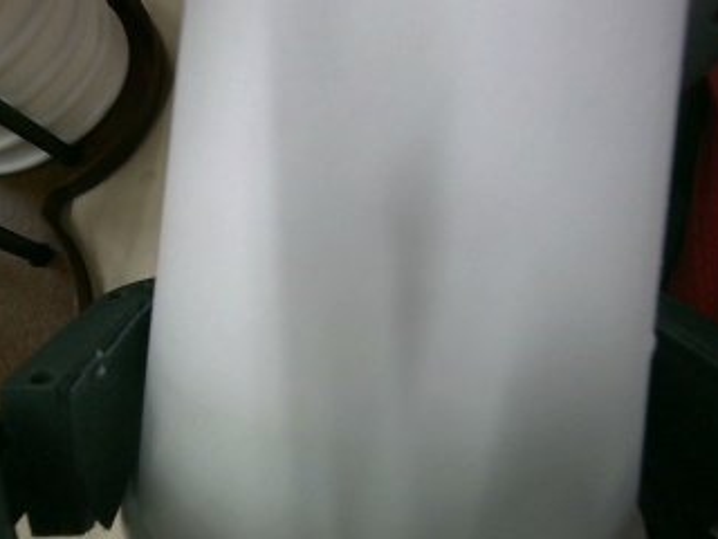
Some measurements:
Say whether the cup wall at [413, 270] is located less than 100 mm from the camera that shot this.
Answer: Yep
Please give distance of the cup wall at [413, 270] from the point at [93, 209]. Roughly is fine. Tell me briefly.
Answer: Just about 166 mm.
Tell me the distance from the viewpoint to the point at [144, 214]. Roughly is fine. Tell me briefly.
Answer: About 175 mm from the camera.
I want to know how far the point at [144, 214] is from the point at [339, 189]. Roughly is fine. Tell me briefly.
Answer: Close to 149 mm.
Nearer to camera: the point at [678, 259], or the point at [160, 360]? Tell me briefly.
Answer: The point at [160, 360] is in front.
